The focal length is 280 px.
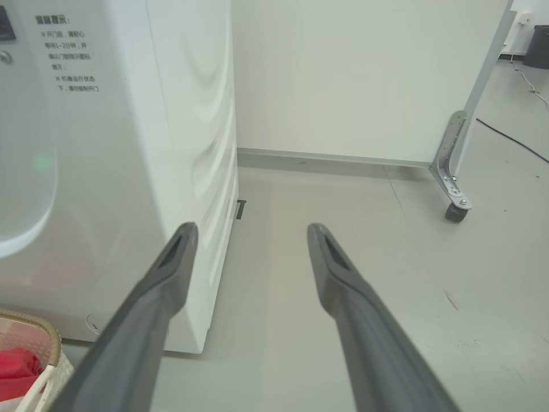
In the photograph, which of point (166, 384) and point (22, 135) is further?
point (166, 384)

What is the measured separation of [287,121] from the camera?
2.588ft

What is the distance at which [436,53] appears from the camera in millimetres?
688

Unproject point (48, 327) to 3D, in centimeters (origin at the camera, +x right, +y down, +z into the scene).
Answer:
(-28.7, 15.3, 31.2)

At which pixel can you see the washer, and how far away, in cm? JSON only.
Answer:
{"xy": [133, 142], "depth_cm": 20.5}

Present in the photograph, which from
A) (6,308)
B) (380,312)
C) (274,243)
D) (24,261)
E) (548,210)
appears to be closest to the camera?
(380,312)

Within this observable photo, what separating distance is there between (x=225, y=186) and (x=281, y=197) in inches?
10.68

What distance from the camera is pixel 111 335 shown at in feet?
0.193

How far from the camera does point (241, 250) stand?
64.1 cm

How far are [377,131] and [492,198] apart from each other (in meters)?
0.407

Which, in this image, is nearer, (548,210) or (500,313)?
(500,313)

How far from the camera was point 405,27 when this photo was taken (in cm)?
65.7

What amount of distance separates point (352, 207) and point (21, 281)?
2.401 feet

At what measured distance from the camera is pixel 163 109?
0.783ft

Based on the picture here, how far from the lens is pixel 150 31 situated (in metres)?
0.207

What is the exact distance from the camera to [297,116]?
78.1 centimetres

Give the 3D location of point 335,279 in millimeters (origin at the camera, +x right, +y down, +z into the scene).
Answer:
(19, 23, 88)

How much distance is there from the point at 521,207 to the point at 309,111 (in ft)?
2.180
